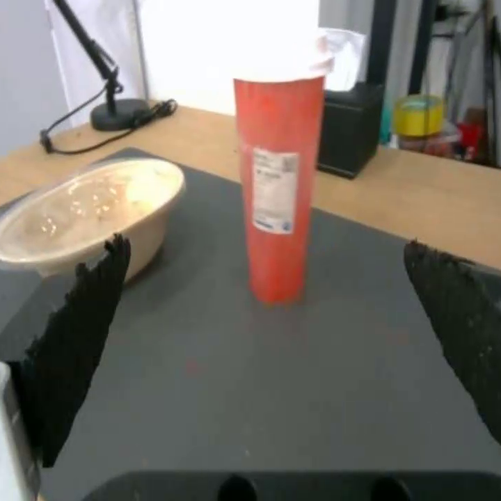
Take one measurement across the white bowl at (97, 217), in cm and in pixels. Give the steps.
Real span ≈ 16.5 cm
Opposite edges: (5, 213), (166, 220)
Apparent span = √((166 - 5)² + (220 - 213)²) = 161 px
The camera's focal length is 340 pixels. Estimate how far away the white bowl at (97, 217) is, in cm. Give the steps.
Distance from the camera = focal length × real span / apparent span = 340 × 16.5 / 161 = 34.8 cm
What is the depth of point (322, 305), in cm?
33.9
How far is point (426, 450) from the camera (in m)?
0.24
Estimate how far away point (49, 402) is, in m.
0.08
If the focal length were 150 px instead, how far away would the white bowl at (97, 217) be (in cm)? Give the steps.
Distance from the camera = focal length × real span / apparent span = 150 × 16.5 / 161 = 15.4 cm
